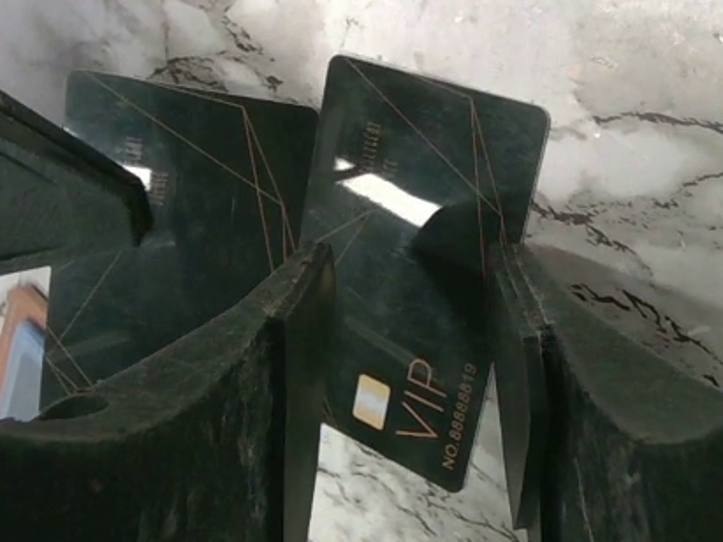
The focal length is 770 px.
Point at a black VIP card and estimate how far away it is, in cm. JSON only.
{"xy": [430, 146], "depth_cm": 15.9}
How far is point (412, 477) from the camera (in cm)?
17.0
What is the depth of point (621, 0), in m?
0.138
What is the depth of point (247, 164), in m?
0.169
